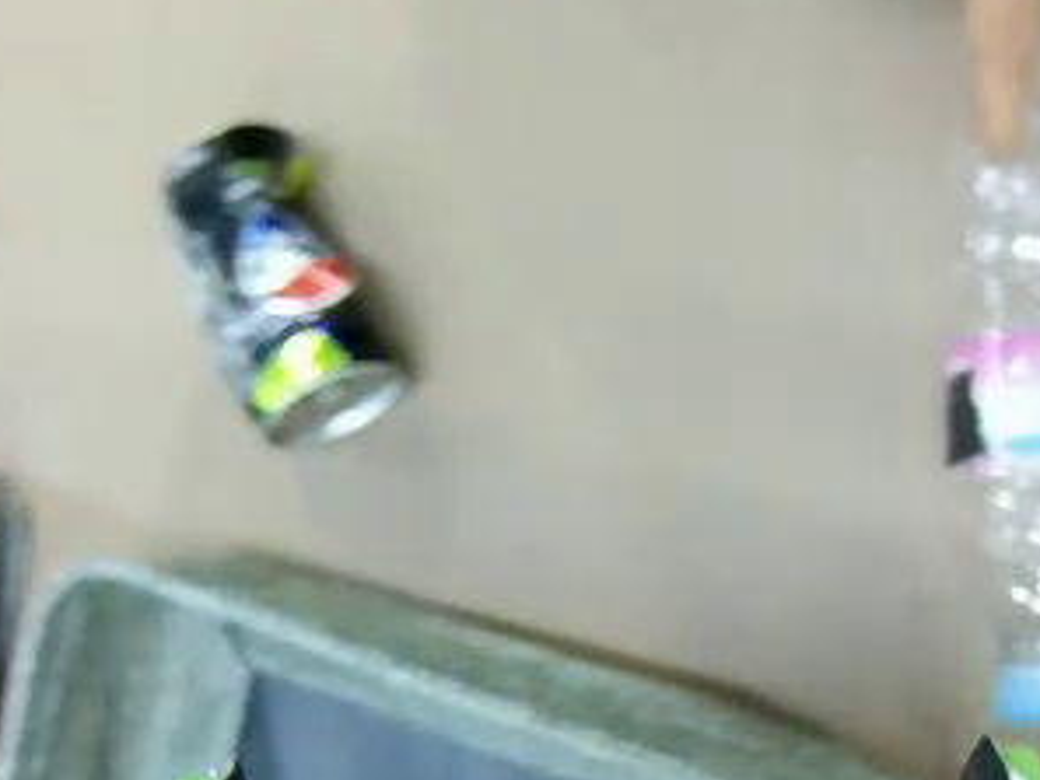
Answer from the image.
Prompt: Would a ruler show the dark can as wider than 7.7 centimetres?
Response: no

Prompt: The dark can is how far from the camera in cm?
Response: 41.9 centimetres

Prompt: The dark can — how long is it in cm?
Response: 11.5 centimetres

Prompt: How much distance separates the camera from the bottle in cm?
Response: 31.3 centimetres

